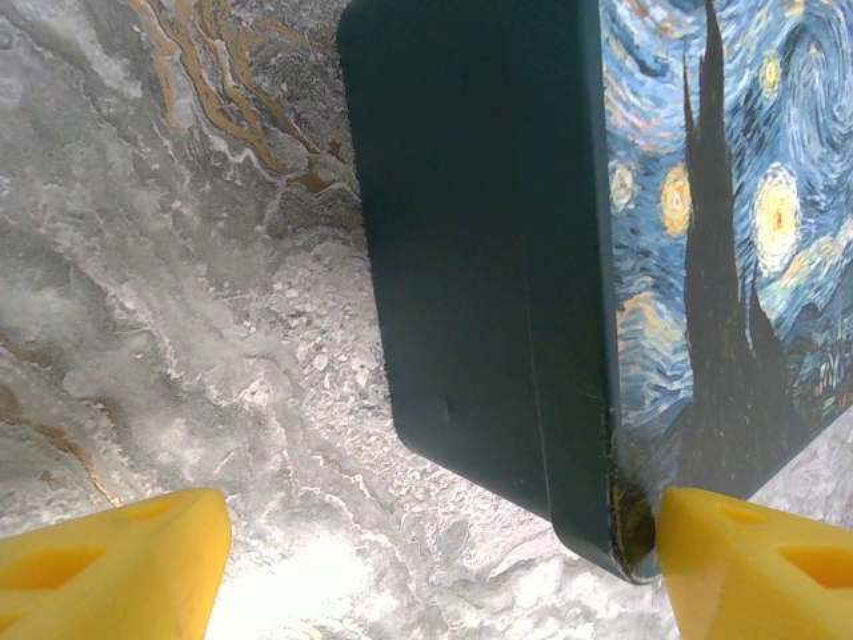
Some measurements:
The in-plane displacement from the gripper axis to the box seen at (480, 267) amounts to 0.007 metres right and 0.038 metres up.
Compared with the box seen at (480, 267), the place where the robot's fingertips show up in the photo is lower.
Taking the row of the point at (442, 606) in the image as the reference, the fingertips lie above it.
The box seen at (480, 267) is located 0.046 metres from the end effector's fingertips.
